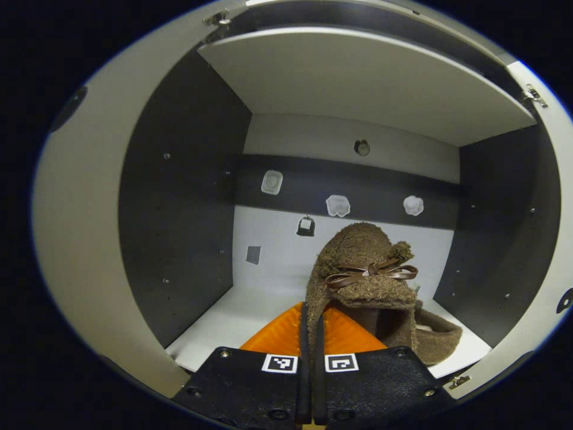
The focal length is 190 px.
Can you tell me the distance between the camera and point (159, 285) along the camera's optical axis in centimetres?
16.9

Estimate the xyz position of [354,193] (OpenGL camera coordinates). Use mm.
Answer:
(123, 45, -332)

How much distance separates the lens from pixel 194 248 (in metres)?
0.25

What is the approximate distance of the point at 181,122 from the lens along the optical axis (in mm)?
168

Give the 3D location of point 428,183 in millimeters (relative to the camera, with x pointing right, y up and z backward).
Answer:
(282, 75, -302)

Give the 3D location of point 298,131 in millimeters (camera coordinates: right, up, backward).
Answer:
(18, 183, -335)

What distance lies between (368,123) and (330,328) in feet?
1.25

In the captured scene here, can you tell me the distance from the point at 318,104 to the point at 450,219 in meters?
0.38

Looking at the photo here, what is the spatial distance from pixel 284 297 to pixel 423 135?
50.0cm

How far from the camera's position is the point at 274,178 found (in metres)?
0.35

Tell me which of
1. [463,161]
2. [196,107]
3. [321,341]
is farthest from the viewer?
[463,161]

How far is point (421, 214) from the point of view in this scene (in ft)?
1.02

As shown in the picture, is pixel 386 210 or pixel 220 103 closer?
pixel 220 103

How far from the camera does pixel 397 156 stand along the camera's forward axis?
0.31 m

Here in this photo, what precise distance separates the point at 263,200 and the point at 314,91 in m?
0.24

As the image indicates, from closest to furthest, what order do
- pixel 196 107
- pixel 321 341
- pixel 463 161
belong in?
pixel 321 341, pixel 196 107, pixel 463 161

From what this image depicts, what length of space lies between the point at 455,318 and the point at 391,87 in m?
0.49

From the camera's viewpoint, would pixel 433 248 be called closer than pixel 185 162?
No

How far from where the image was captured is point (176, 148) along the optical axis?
17.7cm

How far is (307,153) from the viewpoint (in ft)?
1.10

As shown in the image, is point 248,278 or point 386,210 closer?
point 386,210

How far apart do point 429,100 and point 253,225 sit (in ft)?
1.33

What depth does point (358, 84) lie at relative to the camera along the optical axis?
20.0 centimetres
